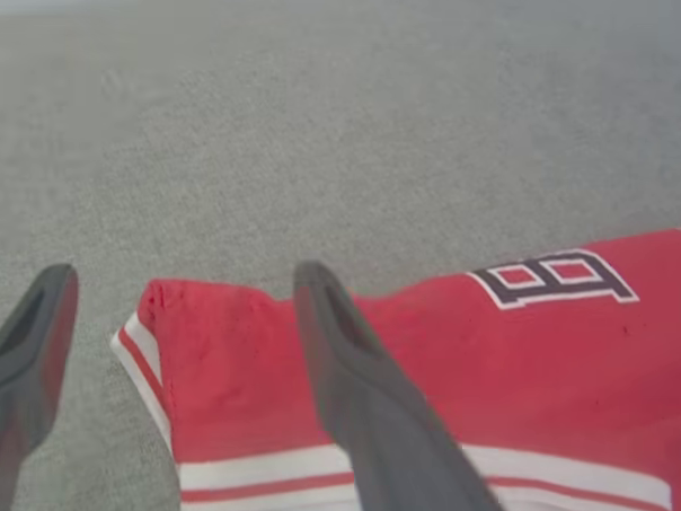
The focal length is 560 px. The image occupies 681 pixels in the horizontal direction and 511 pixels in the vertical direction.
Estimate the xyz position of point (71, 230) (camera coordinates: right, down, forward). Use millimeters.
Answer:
(-117, -11, 226)

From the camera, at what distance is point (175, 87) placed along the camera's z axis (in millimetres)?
304

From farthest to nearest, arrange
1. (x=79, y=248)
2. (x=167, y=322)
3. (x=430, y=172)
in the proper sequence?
1. (x=430, y=172)
2. (x=79, y=248)
3. (x=167, y=322)

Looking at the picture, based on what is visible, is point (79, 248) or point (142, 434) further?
point (79, 248)

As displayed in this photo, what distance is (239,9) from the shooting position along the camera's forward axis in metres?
0.381

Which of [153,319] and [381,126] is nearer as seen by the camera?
[153,319]

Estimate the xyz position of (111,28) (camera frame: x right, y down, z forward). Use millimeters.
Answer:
(-149, -151, 339)

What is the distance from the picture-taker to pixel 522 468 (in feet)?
0.674

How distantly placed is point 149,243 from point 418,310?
11.6 cm

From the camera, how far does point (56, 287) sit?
8.9 centimetres

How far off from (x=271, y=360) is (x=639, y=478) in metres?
0.131

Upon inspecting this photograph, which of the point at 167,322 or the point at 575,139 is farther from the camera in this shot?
the point at 575,139

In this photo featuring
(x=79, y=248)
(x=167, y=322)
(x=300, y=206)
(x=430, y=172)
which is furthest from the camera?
(x=430, y=172)

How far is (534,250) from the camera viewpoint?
0.924 ft

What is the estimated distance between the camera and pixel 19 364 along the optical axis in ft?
0.237

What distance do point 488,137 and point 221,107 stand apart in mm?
148

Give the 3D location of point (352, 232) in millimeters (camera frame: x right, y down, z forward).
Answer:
(5, -11, 263)

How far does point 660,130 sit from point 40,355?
382mm

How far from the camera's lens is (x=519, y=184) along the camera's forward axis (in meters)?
0.308

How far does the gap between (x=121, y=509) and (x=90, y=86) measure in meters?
0.230

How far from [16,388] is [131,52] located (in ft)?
0.990

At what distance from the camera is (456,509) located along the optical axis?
0.215 ft

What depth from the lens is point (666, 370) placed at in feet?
0.809
